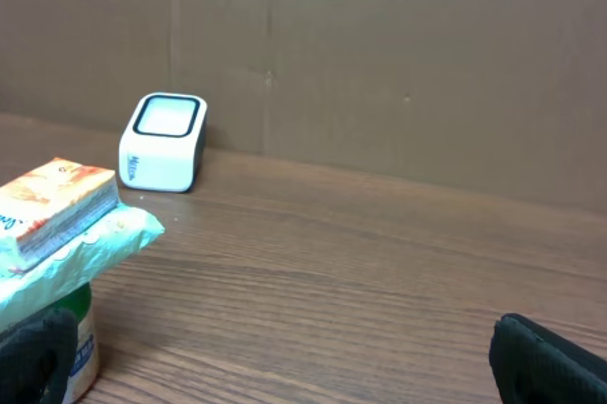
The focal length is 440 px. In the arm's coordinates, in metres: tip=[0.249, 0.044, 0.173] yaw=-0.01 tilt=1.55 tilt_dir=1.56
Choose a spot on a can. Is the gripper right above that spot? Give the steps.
Can: pixel (86, 355)
Where the gripper would land: below the picture
Gap right in the picture ~ -0.111 m
Gap up in the picture ~ 0.119 m
Picture right, in the arm's axes = (cos(yaw), sin(yaw)) = (cos(-0.01), sin(-0.01)) = (1.000, -0.010)
Picture up, in the arm's axes = (-sin(yaw), cos(yaw)) = (0.010, 1.000)
Move = gap right * picture right + gap up * picture up = -0.111 * (1.000, -0.010) + 0.119 * (0.010, 1.000) = (-0.110, 0.120) m
Goal = tip + move = (0.249, 0.044) + (-0.110, 0.120) = (0.139, 0.164) m
Length of the move = sqrt((-0.110)**2 + 0.120**2) = 0.163 m
Lined up (within 0.02 m)? 0.163 >= 0.02, so no
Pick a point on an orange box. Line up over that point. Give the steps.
Orange box: pixel (35, 209)
Where the gripper would land: below the picture
Gap right in the picture ~ -0.130 m
Gap up in the picture ~ 0.127 m
Picture right, in the arm's axes = (cos(yaw), sin(yaw)) = (cos(-0.01), sin(-0.01)) = (1.000, -0.010)
Picture up, in the arm's axes = (-sin(yaw), cos(yaw)) = (0.010, 1.000)
Move = gap right * picture right + gap up * picture up = -0.130 * (1.000, -0.010) + 0.127 * (0.010, 1.000) = (-0.129, 0.128) m
Goal = tip + move = (0.249, 0.044) + (-0.129, 0.128) = (0.120, 0.172) m
Length of the move = sqrt((-0.129)**2 + 0.128**2) = 0.182 m
Lined up to begin with (within 0.02 m)? 0.182 >= 0.02, so no
